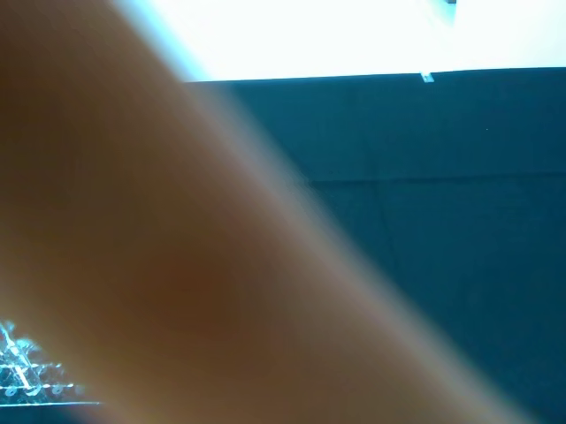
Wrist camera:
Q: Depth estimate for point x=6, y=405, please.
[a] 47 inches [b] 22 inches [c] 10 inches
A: b
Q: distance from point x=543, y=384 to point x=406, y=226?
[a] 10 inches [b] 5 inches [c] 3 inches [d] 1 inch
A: a
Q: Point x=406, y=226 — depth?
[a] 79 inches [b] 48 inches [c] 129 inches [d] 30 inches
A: d
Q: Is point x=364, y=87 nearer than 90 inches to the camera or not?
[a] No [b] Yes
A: b
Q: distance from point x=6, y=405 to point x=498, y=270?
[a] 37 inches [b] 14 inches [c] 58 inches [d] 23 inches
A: d
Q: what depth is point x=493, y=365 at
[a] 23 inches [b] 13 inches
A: a
